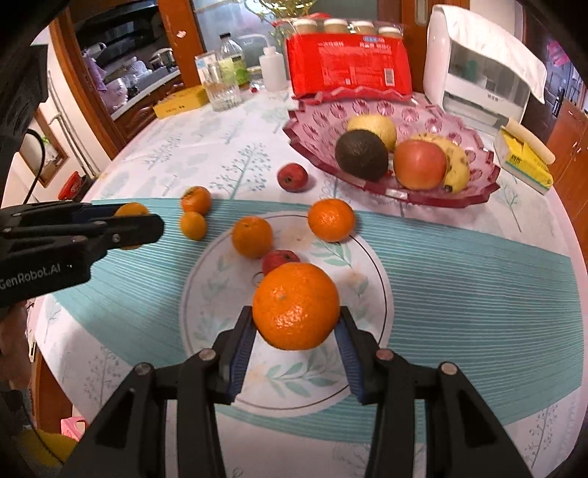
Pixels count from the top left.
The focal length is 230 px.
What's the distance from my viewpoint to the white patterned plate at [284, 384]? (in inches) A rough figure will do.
6 in
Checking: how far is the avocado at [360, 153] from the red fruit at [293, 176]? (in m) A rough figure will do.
0.08 m
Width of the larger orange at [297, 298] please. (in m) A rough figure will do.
0.04 m
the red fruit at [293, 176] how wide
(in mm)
36 mm
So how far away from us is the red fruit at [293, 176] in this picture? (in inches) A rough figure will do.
10 in
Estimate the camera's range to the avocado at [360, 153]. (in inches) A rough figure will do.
8 in
